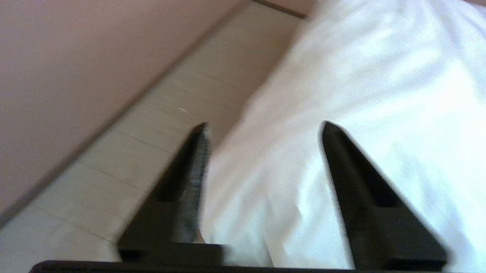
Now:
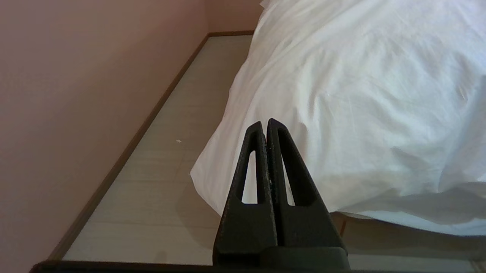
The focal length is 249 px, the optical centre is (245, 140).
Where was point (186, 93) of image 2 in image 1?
[211, 61]
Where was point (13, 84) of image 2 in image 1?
[47, 22]
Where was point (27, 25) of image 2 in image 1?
out of view
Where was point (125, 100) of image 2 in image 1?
[150, 54]
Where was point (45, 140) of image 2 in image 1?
[63, 82]
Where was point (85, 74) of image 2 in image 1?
[119, 22]
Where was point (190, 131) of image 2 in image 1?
[201, 105]
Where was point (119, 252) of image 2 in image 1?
[101, 204]
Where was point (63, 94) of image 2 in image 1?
[92, 40]
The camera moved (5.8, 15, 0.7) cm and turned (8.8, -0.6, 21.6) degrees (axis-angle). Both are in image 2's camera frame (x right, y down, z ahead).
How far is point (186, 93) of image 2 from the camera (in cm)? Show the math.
Same point in image 1: (211, 61)
Lens distortion: small
Corrected for the turn = (211, 61) rotated by (-8.8, 0.6, -21.6) degrees = (196, 117)
Disparity in y = 117 - 93 = 24 px
Pixels from centre = 117 - 140 = -23 px
Depth = (focal length * move down - pixels from centre * move ahead) / disparity = (249 * 15 - (-23) * 0.7) / 24 = (3735 - (-16.1)) / 24 = 3751.1 / 24 = 156.3 cm
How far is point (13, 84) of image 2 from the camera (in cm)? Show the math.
Same point in image 1: (47, 22)
Lens distortion: small
Corrected for the turn = (47, 22) rotated by (-8.8, 0.6, -21.6) degrees = (37, 141)
Disparity in y = 141 - 84 = 57 px
Pixels from centre = 141 - 140 = 1 px
Depth = (focal length * move down - pixels from centre * move ahead) / disparity = (249 * 15 - 1 * 0.7) / 57 = (3735 - 0.7) / 57 = 3734.3 / 57 = 65.5 cm
